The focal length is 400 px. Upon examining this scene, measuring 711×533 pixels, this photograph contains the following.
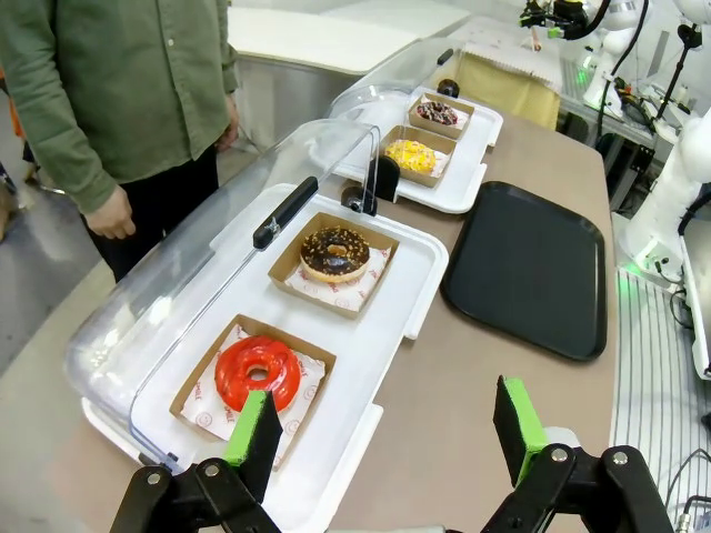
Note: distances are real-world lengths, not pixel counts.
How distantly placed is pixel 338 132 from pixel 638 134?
157.7 centimetres

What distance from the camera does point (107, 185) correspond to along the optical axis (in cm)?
55.0

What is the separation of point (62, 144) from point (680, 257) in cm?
128.0

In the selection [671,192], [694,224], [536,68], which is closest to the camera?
[671,192]

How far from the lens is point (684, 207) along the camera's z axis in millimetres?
675

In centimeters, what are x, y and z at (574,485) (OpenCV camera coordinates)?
(5.7, 5.6, 8.4)

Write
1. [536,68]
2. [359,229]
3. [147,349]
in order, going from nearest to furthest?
1. [147,349]
2. [359,229]
3. [536,68]

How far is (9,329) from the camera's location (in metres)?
1.272

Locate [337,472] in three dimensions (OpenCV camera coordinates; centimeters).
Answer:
(-1.8, 19.4, 35.8)

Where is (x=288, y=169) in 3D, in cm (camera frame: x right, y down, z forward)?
(-7.1, -11.0, 41.6)

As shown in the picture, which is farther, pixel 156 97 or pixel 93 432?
pixel 156 97

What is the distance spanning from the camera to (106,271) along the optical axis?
1.526 m

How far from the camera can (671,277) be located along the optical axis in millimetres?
793

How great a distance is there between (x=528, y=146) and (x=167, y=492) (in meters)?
0.977

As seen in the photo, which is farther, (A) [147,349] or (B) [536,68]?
(B) [536,68]

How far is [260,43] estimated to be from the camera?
1204 millimetres

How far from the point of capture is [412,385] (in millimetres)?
454

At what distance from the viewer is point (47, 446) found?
101.2 centimetres

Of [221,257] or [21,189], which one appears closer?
[221,257]

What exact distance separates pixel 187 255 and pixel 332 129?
0.250 meters

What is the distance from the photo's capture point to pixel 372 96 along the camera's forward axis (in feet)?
1.961

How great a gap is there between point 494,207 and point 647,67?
200.0cm

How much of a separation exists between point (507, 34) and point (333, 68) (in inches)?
55.55
